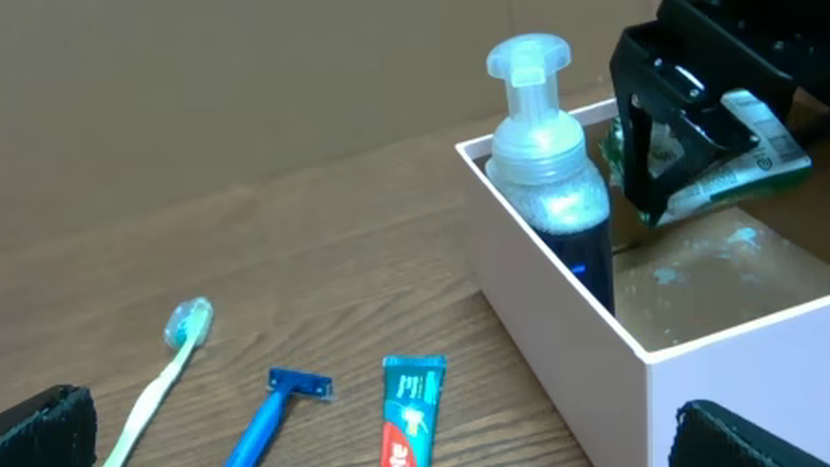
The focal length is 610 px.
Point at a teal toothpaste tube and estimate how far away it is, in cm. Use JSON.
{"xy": [414, 374], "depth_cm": 33.2}
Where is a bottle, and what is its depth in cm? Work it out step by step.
Pixel: (543, 174)
Opposite edges: (501, 192), (595, 166)
Size in the image = sqrt((595 - 501)^2 + (192 - 166)^2) = 98 px
Real size: about 4.4 cm
Depth = focal length * real size / size in the image = 610 * 4.4 / 98 = 27.4 cm
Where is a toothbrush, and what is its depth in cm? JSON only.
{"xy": [189, 320], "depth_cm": 41.4}
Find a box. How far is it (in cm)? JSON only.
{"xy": [801, 352], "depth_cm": 19.4}
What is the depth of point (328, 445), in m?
0.31
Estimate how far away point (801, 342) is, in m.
0.19
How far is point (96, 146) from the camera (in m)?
0.57
